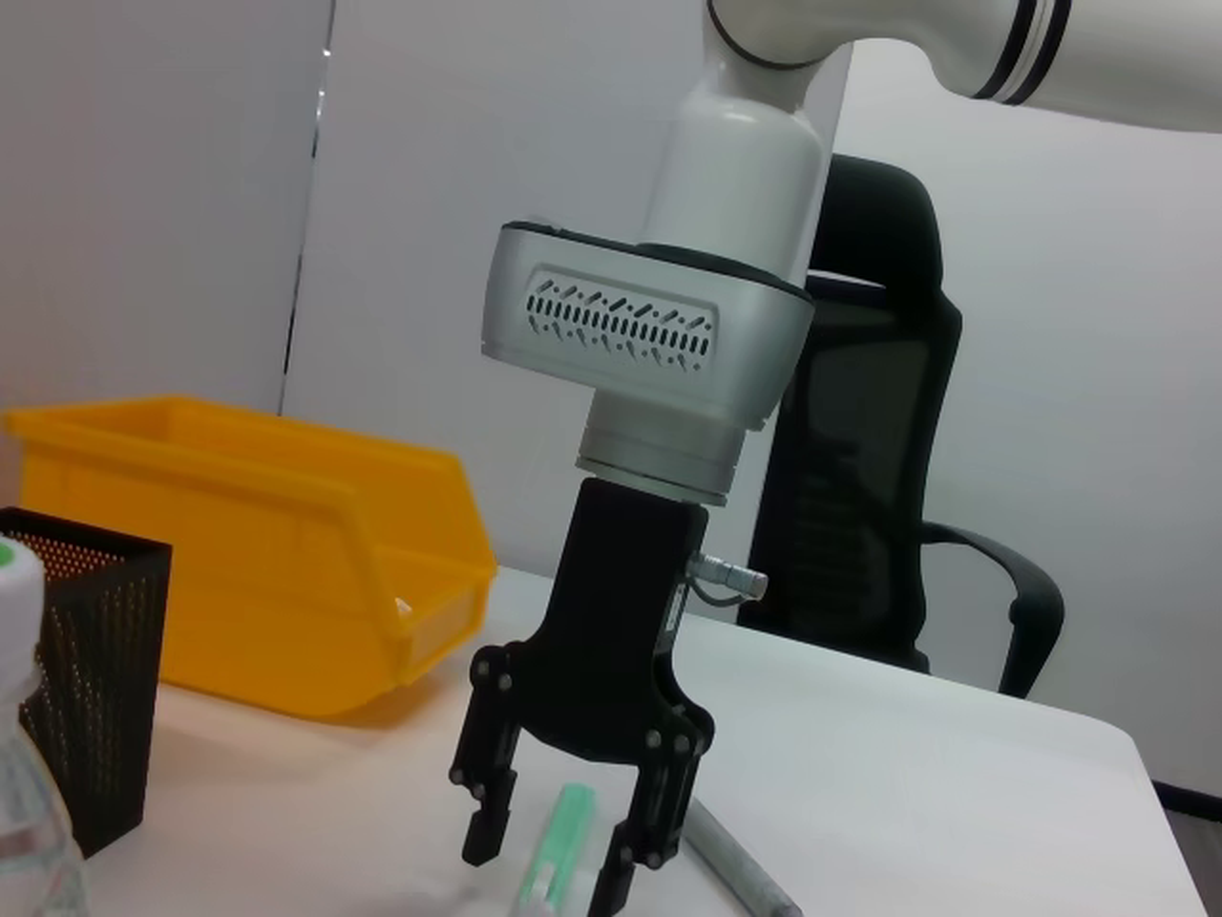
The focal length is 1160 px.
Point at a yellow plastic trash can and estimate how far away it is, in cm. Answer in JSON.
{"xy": [268, 553], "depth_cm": 54.3}
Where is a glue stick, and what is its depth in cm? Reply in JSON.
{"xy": [552, 854], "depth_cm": 45.2}
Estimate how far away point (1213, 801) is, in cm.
269.3
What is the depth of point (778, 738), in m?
0.650
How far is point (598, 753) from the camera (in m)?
0.388
